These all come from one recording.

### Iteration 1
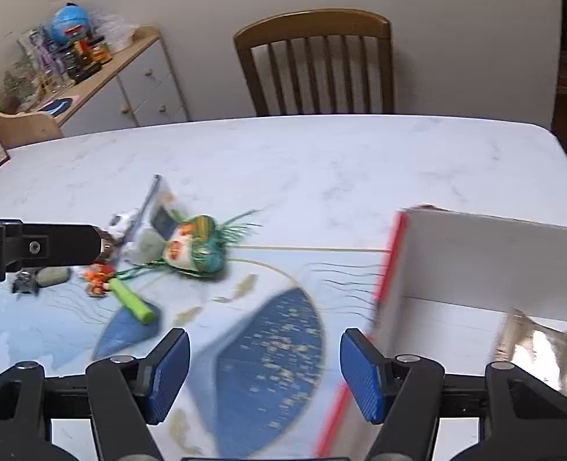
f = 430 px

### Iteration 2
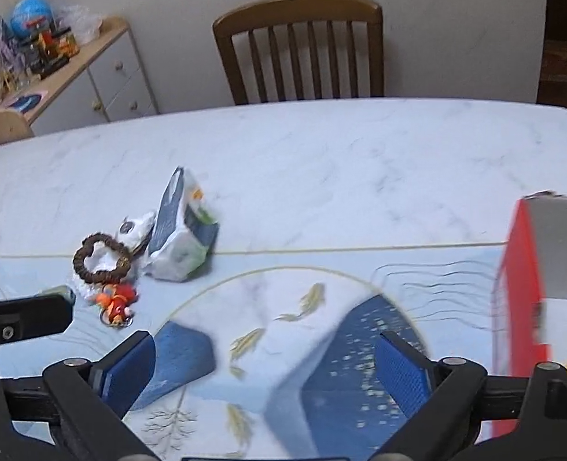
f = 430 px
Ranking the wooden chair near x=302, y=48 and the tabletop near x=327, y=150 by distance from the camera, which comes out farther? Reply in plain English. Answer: It's the wooden chair.
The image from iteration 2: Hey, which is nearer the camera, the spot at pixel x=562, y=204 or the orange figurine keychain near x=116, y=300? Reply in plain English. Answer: It looks like the spot at pixel x=562, y=204 is nearer.
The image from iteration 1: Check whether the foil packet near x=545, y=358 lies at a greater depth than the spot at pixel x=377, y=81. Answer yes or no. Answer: no
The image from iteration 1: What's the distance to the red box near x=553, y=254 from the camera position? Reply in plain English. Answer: I'd estimate 30.4 cm.
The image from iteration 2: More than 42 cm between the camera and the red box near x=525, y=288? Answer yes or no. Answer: no
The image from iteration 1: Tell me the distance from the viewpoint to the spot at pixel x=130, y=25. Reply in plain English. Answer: 123.1 cm or so.
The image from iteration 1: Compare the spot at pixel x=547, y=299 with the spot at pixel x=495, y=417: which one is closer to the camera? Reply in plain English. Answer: The spot at pixel x=495, y=417 is the nearer one.
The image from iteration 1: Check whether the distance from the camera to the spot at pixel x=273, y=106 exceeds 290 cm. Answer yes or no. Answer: no
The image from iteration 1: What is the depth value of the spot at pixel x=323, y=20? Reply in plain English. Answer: It's 108.6 cm away.
